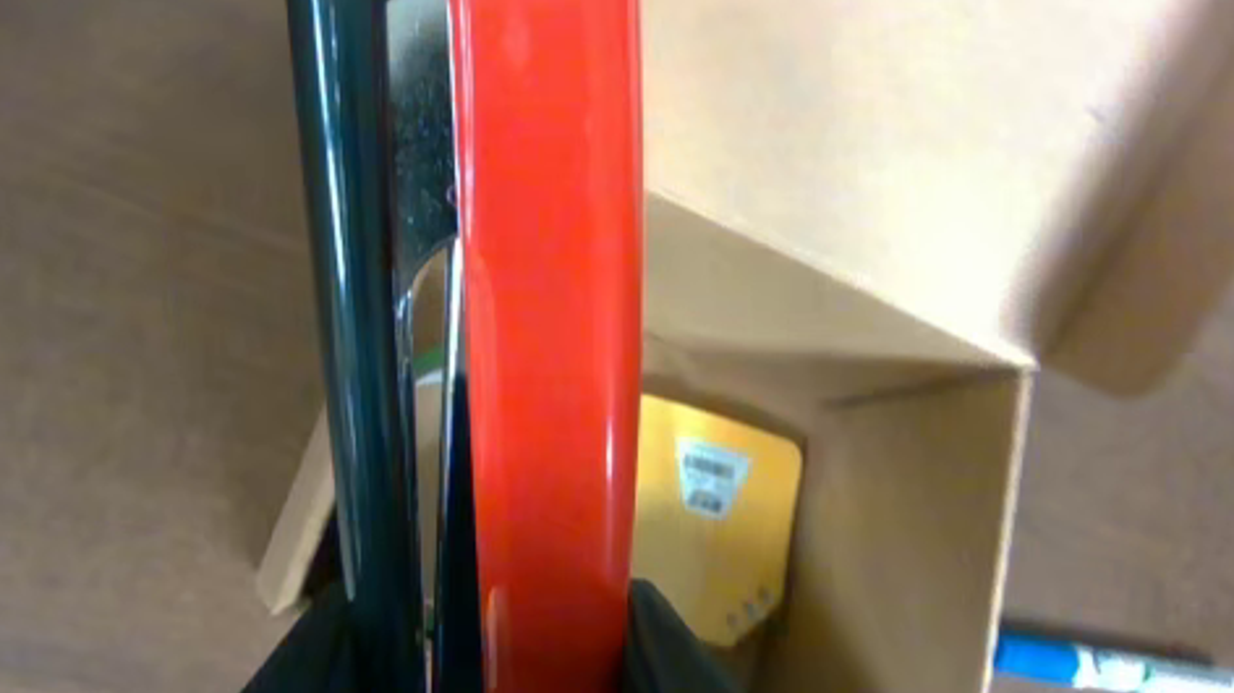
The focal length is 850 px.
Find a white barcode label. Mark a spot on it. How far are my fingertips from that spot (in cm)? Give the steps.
Where the fingertips would meet: at (489, 623), depth ≈ 9.5 cm
White barcode label: at (715, 466), depth ≈ 31.5 cm
Forward = object depth - fingertip depth = 31.5 - 9.5 = 22.0 cm
Right of the fingertips ≈ 8.1 cm
Down from the fingertips ≈ 2.0 cm
Total distance = sqrt(forward^2 + right^2 + down^2) = sqrt(22.0^2 + 8.1^2 + 2.0^2) = 23.5 cm
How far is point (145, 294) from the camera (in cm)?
28.8
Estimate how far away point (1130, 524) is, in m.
0.391
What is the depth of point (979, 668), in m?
0.228
